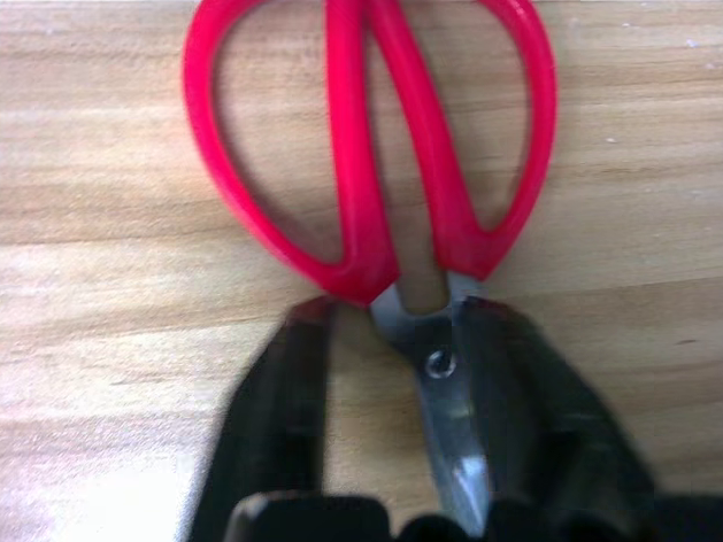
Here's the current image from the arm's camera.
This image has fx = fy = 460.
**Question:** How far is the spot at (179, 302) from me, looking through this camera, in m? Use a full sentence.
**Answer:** From the viewpoint of this photo, the spot at (179, 302) is 0.107 m away.

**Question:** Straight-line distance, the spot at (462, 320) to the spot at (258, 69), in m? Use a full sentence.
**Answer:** Going straight from the spot at (462, 320) to the spot at (258, 69) covers 0.078 m.

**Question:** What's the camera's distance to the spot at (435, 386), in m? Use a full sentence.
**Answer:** The depth of the spot at (435, 386) is 0.109 m.

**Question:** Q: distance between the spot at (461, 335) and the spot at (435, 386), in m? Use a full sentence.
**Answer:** Measured point to point, the spot at (461, 335) and the spot at (435, 386) are 0.016 m apart.

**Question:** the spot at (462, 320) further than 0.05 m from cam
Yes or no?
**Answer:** Yes.

